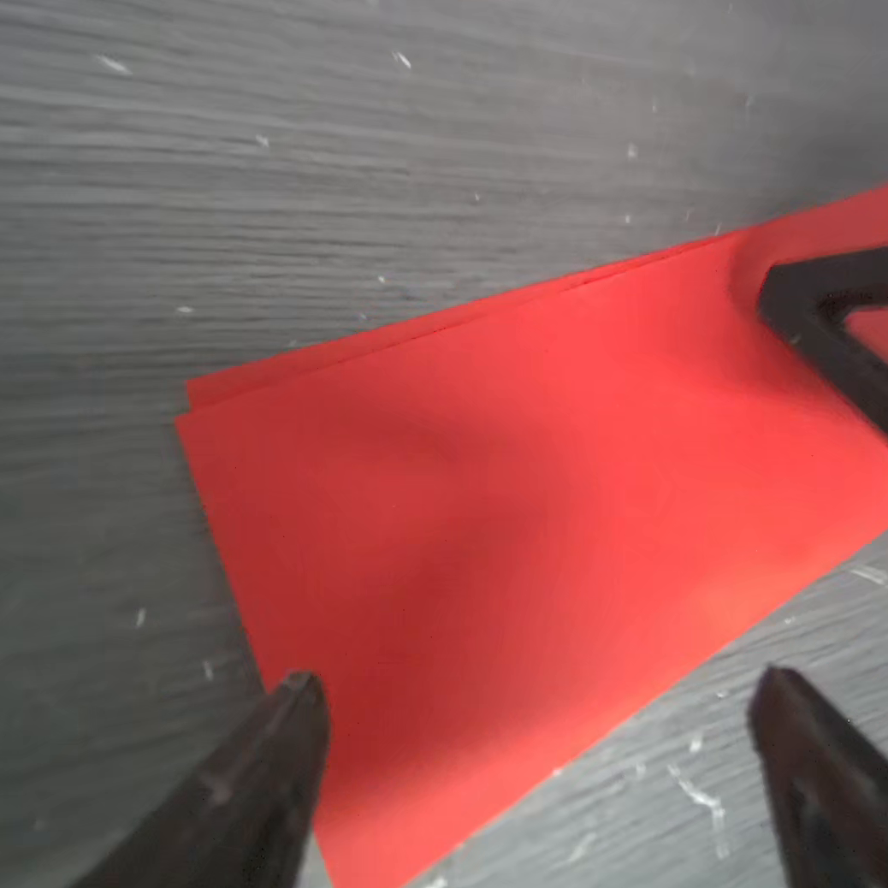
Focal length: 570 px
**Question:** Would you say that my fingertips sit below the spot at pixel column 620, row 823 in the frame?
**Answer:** No.

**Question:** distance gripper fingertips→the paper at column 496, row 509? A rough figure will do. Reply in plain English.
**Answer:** Measured from the fingertips, the paper at column 496, row 509 is 5 cm away.

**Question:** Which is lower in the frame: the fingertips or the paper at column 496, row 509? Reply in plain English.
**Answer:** The fingertips are lower in the frame.

